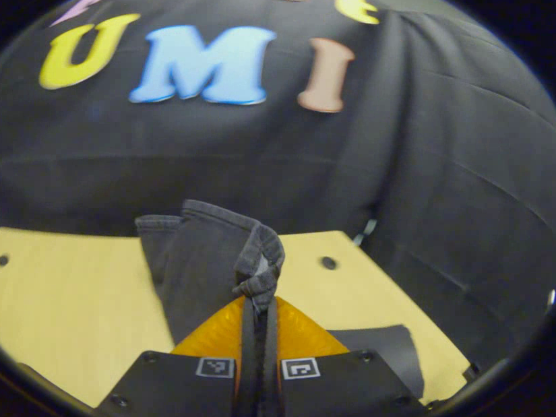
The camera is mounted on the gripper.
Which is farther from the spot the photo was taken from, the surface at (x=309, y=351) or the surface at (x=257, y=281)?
surface at (x=257, y=281)
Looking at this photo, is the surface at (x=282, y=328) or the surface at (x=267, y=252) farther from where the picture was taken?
surface at (x=267, y=252)
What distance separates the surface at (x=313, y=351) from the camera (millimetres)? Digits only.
75
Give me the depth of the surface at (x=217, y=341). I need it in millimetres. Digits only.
77
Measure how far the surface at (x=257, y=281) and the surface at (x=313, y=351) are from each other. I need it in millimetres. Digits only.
64
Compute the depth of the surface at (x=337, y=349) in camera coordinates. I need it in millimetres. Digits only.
75
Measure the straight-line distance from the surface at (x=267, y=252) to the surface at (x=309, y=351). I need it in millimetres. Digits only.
88
